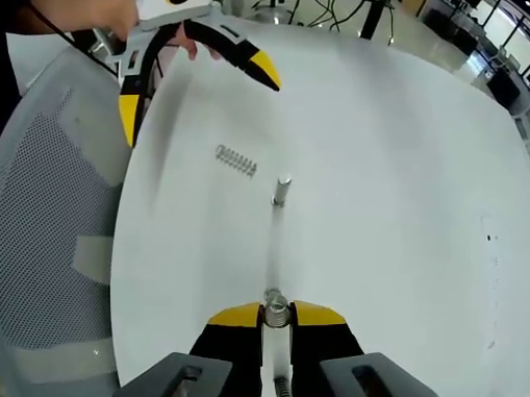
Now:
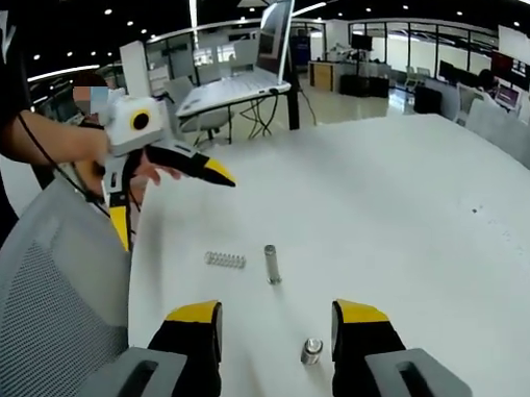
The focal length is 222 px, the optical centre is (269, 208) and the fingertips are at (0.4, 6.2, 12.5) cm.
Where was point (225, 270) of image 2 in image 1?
[233, 171]
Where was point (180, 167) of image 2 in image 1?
[222, 50]
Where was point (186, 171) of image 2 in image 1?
[228, 57]
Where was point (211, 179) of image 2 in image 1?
[254, 75]
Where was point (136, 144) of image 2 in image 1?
[172, 18]
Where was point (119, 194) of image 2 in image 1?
[135, 78]
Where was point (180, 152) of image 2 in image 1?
[225, 35]
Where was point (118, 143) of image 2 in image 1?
[147, 17]
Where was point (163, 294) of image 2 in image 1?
[163, 177]
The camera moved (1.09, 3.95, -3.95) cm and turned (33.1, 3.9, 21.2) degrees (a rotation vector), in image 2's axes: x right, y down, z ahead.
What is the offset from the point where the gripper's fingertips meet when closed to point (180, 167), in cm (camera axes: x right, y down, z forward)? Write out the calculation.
Match in image 1: (222, 50)
Lens distortion: too large to triangulate
Depth by eye ≈ 27.8 cm
Right of the camera ≈ -12.0 cm
Down from the camera ≈ -5.6 cm
From the fingertips = (right, down, depth) - fingertips = (-12.0, -5.6, 27.8) - (0.4, 6.2, 12.5) = (-12.4, -11.8, 15.3) cm
Between the fingers? no
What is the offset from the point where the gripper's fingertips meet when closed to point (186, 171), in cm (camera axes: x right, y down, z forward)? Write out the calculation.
Match in image 1: (228, 57)
Lens distortion: too large to triangulate
Depth by eye ≈ 28.0 cm
Right of the camera ≈ -11.1 cm
Down from the camera ≈ -5.0 cm
From the fingertips = (right, down, depth) - fingertips = (-11.1, -5.0, 28.0) - (0.4, 6.2, 12.5) = (-11.5, -11.2, 15.5) cm
Between the fingers? no
